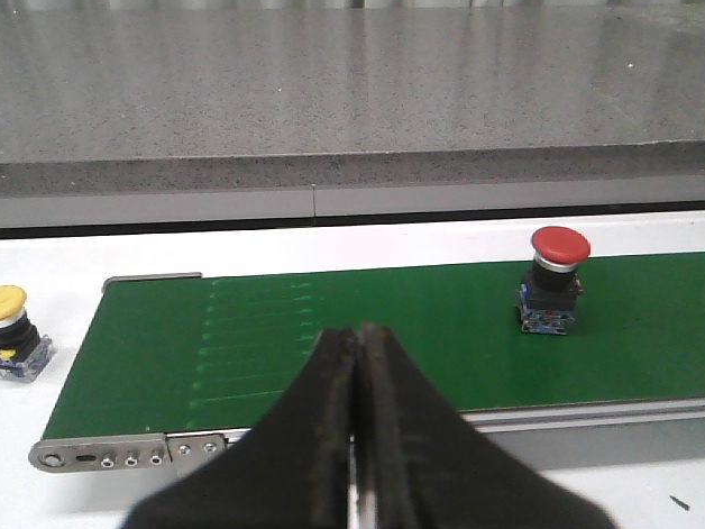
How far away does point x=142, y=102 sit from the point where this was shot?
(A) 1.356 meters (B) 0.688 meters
B
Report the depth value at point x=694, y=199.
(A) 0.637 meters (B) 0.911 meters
A
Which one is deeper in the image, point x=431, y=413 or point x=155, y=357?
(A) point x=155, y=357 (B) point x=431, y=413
A
